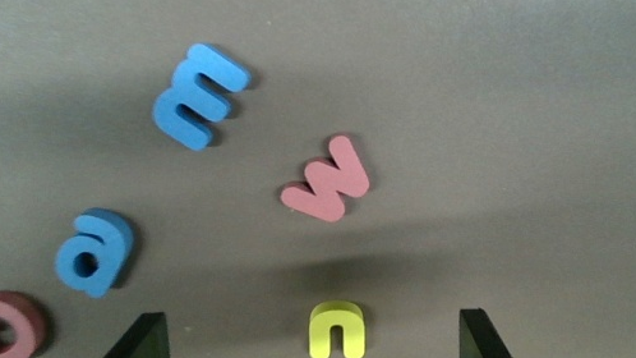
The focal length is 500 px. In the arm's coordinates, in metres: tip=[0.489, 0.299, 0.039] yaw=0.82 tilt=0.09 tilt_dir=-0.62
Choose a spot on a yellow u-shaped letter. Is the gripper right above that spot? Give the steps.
Yellow u-shaped letter: pixel (328, 315)
Spot straight below the gripper: (319, 257)
Gap right in the picture ≈ 0.003 m
Gap up in the picture ≈ -0.023 m
Picture right, in the arm's axes = (cos(yaw), sin(yaw)) = (cos(0.82), sin(0.82)) = (0.682, 0.731)
Picture up, in the arm's axes = (-sin(yaw), cos(yaw)) = (-0.731, 0.682)
Move = gap right × picture right + gap up × picture up = 0.003 × (0.682, 0.731) + (-0.023) × (-0.731, 0.682) = (0.019, -0.013) m
Goal = tip + move = (0.489, 0.299) + (0.019, -0.013) = (0.508, 0.286) m
Length of the move = √(0.019² + (-0.013)²) = 0.023 m
Lined up (within 0.02 m)? 0.023 ≥ 0.02, so no
